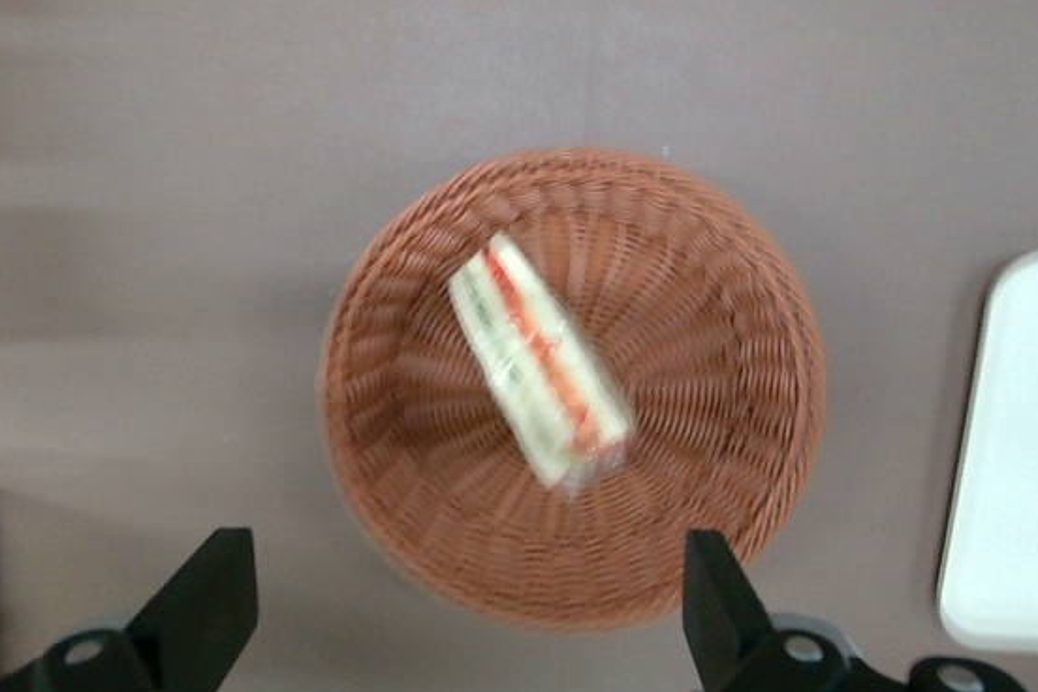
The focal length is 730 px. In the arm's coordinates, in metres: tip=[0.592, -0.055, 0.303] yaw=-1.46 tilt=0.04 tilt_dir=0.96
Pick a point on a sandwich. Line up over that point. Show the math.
Sandwich: at (536, 358)
Spot straight below the gripper: (516, 345)
Gap right in the picture: about 0.011 m
Gap up in the picture: about -0.005 m
Picture right, in the arm's axes = (cos(yaw), sin(yaw)) = (cos(-1.46), sin(-1.46)) = (0.111, -0.994)
Picture up, in the arm's axes = (-sin(yaw), cos(yaw)) = (0.994, 0.111)
Move = gap right * picture right + gap up * picture up = 0.011 * (0.111, -0.994) + (-0.005) * (0.994, 0.111) = (-0.004, -0.011) m
Target = tip + move = (0.592, -0.055) + (-0.004, -0.011) = (0.588, -0.066) m
Length of the move = sqrt((-0.004)^2 + (-0.011)^2) = 0.012 m
Lined up before moving (within 0.02 m)? 0.012 < 0.02, so yes
